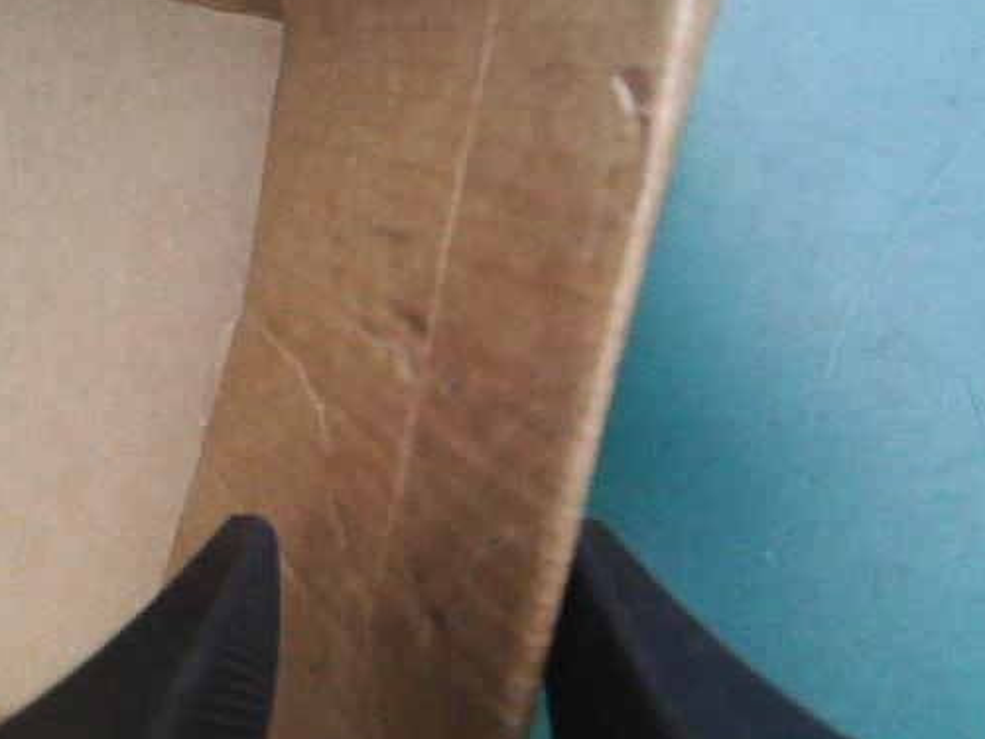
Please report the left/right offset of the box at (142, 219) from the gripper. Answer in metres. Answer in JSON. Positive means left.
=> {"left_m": 0.060}
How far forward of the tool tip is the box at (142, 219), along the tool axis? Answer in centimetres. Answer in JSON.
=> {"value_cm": 11.0}
